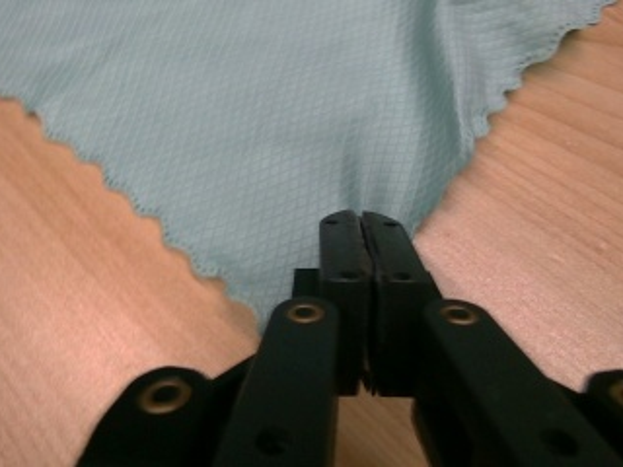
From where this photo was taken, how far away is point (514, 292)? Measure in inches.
4.3 inches.
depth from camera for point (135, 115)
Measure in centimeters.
13.5 centimeters.
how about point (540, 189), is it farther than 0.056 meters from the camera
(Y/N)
Y.
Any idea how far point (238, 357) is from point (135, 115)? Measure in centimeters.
8.3 centimeters.
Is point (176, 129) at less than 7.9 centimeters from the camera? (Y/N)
N.
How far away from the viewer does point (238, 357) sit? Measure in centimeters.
10.7 centimeters.
